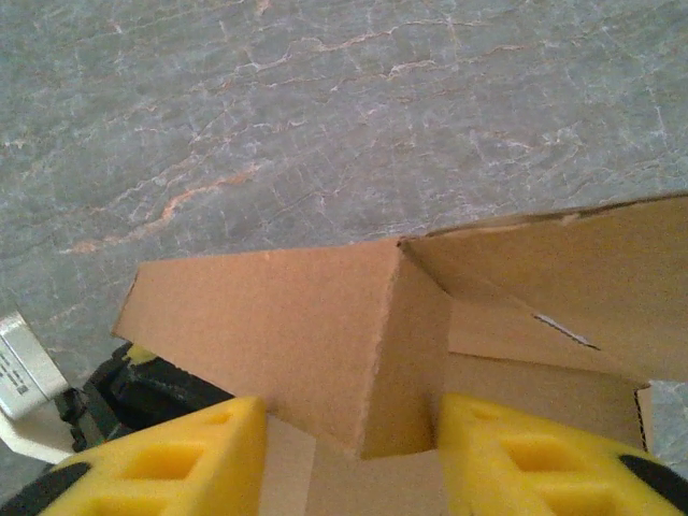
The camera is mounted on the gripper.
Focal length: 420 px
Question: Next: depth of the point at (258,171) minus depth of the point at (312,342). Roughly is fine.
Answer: 25 centimeters.

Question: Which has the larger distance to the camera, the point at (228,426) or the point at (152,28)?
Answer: The point at (152,28).

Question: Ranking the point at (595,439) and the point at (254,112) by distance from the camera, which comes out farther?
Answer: The point at (254,112).

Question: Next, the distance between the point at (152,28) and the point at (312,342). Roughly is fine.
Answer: 41 centimeters.

